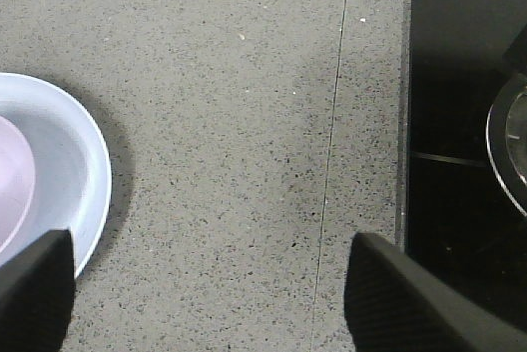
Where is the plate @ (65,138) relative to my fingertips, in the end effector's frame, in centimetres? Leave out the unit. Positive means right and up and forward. [-12.1, -7.2, +28.3]
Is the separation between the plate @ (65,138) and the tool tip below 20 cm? Nope
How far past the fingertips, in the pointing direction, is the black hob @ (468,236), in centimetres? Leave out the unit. 21.2
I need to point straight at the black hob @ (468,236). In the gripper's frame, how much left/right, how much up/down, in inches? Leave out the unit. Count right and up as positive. [+7.4, -4.9]
